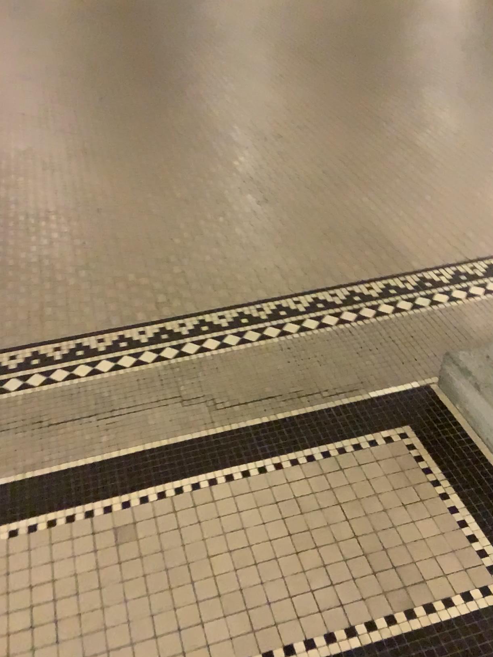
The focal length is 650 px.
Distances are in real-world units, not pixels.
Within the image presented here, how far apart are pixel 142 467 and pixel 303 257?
3.37 feet

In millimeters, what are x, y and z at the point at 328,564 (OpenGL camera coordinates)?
(164, -474, -1292)

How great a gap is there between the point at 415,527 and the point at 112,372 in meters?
0.90

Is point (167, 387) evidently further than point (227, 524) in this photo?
Yes

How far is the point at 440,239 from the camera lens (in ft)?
7.77

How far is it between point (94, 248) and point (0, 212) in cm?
56

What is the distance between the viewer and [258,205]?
256 cm

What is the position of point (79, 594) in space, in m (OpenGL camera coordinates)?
(-0.33, -0.52, -1.26)

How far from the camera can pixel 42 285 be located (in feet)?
7.19

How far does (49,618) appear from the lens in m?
1.22

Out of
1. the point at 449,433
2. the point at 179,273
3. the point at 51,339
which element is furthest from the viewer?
the point at 179,273

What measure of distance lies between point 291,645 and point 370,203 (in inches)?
71.8

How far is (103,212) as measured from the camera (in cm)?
259

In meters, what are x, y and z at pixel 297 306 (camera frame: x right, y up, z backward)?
(0.16, 0.07, -2.00)

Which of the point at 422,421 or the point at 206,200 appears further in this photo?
the point at 206,200

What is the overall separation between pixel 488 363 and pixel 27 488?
112 centimetres

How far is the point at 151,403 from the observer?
1702 millimetres

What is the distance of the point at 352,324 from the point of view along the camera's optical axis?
1938 mm

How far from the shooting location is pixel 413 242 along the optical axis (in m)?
2.34

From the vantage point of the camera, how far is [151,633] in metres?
1.19

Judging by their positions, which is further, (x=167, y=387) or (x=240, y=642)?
(x=167, y=387)

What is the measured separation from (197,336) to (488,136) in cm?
204

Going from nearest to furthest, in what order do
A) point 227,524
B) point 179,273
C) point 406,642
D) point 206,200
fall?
point 406,642 < point 227,524 < point 179,273 < point 206,200
